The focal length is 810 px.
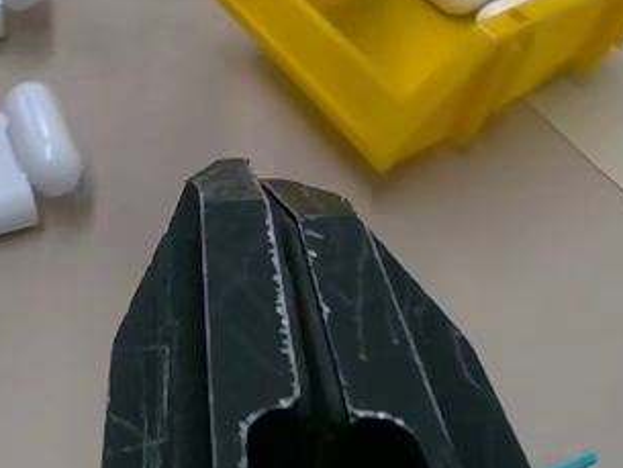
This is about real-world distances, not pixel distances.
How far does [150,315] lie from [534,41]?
27.4 centimetres

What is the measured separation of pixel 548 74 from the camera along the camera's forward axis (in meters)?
0.362

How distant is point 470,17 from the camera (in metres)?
0.402

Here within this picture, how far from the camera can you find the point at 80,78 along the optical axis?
33.4 centimetres

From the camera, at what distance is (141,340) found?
2.56 inches

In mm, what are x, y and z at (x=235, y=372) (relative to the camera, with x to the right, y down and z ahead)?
(-6, 10, 61)

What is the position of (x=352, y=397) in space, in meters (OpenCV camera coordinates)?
(0.003, 0.012, 0.062)

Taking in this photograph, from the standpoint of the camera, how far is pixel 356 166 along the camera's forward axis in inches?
13.26

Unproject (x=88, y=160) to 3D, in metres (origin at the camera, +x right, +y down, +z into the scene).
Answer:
(-0.088, -0.029, 0.310)

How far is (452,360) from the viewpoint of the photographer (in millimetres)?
68

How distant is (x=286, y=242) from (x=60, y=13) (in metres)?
0.318

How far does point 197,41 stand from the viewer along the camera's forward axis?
14.18 inches

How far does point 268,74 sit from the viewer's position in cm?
35.7

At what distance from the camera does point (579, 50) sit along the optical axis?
37.4 centimetres
